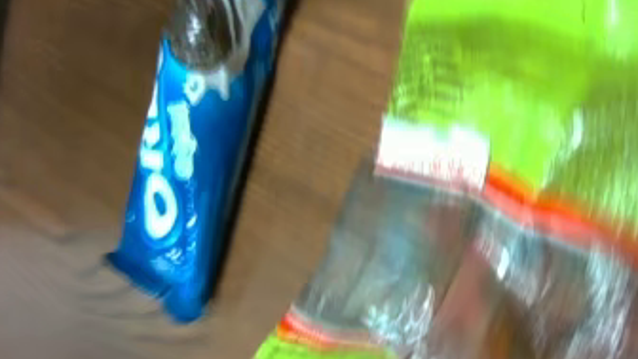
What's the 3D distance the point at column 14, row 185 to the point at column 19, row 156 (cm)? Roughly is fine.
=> 2 centimetres
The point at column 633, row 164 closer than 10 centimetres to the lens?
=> no
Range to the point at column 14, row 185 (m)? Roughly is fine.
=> 0.45 metres
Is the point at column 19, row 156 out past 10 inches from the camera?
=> yes
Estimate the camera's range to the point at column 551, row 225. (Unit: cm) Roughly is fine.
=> 18 centimetres
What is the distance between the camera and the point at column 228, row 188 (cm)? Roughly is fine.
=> 29 centimetres
